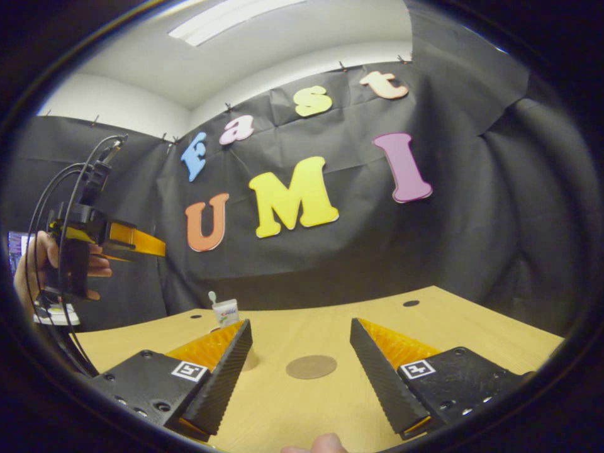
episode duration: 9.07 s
I need to know if the spot at (274, 195) is closer than 1000 millimetres to the camera. Answer yes or no.
Yes
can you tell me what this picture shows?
a gripper's view of a light wooden table in front of a black curtain with colorful letters on it, with another handheld device on the left.
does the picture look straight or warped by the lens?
it's clearly warped by a wide fisheye lens, with dark curved edges around the view.
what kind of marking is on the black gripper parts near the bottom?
small black and white square tags
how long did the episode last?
9.07 s
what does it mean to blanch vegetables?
boil them briefly, then cool in ice water
